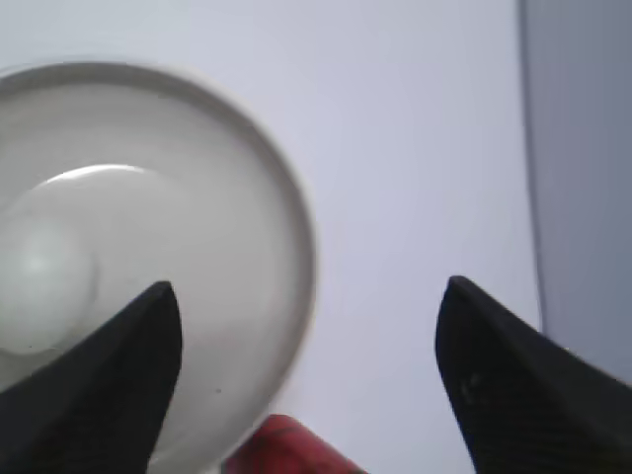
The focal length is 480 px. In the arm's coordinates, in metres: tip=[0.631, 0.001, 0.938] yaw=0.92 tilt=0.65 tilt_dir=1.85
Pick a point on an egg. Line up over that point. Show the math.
Egg: at (49, 269)
Spot straight below the gripper: (192, 288)
Offset right in the image: about -0.065 m
Offset up in the image: about 0.012 m
Image right, in the arm's axes = (cos(yaw), sin(yaw)) = (cos(0.92), sin(0.92)) = (0.606, 0.796)
Image up, in the arm's axes = (-sin(yaw), cos(yaw)) = (-0.796, 0.606)
Move = offset right * image right + offset up * image up = -0.065 * (0.606, 0.796) + 0.012 * (-0.796, 0.606) = (-0.049, -0.044) m
New position = tip + move = (0.631, 0.001) + (-0.049, -0.044) = (0.582, -0.043) m
Distance to move = sqrt((-0.049)^2 + (-0.044)^2) = 0.066 m
Already lined up (within 0.02 m)? 0.066 >= 0.02, so no
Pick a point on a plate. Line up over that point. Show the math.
Plate: at (176, 188)
Spot straight below the gripper: (192, 288)
Offset right in the image: about -0.008 m
Offset up in the image: about 0.053 m
Image right, in the arm's axes = (cos(yaw), sin(yaw)) = (cos(0.92), sin(0.92)) = (0.606, 0.796)
Image up, in the arm's axes = (-sin(yaw), cos(yaw)) = (-0.796, 0.606)
Move = offset right * image right + offset up * image up = -0.008 * (0.606, 0.796) + 0.053 * (-0.796, 0.606) = (-0.047, 0.026) m
New position = tip + move = (0.631, 0.001) + (-0.047, 0.026) = (0.584, 0.027) m
Distance to move = sqrt((-0.047)^2 + 0.026^2) = 0.054 m
Already lined up (within 0.02 m)? 0.054 >= 0.02, so no
